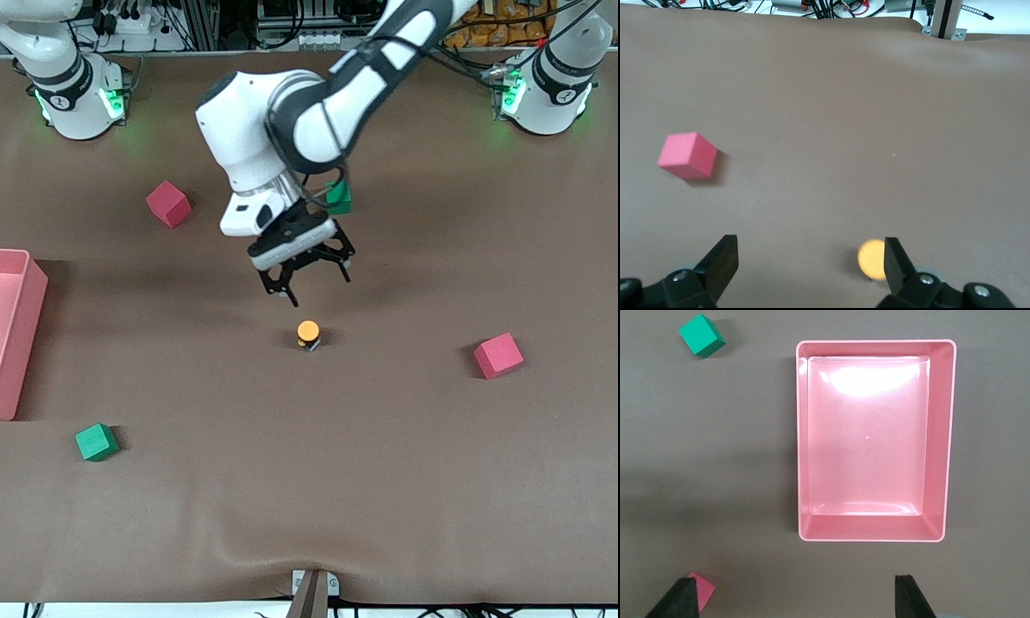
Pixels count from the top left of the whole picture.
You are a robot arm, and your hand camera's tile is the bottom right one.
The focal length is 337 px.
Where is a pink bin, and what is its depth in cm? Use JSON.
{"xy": [873, 441], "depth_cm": 63.0}
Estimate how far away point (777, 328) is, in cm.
60.2
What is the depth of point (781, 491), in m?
0.660
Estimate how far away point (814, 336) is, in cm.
60.1
